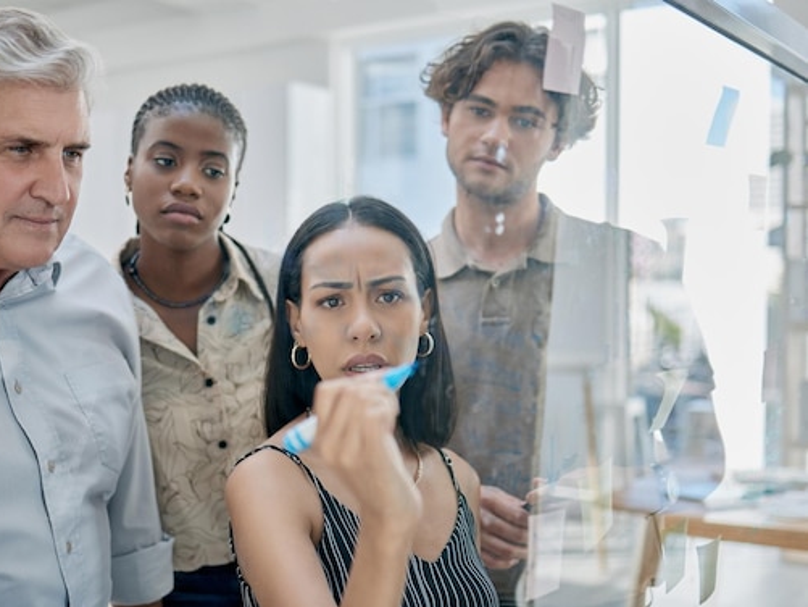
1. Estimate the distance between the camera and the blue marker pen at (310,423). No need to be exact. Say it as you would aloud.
four feet
